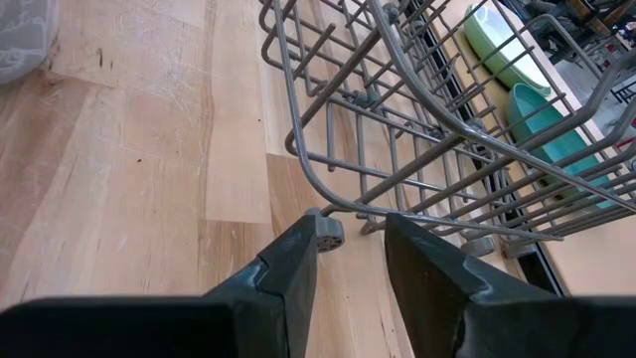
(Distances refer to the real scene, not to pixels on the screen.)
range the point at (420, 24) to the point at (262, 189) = 41.0 cm
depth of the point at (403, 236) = 8.6 cm
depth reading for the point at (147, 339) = 3.6 cm
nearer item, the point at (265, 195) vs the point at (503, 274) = the point at (503, 274)
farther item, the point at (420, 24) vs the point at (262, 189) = the point at (420, 24)
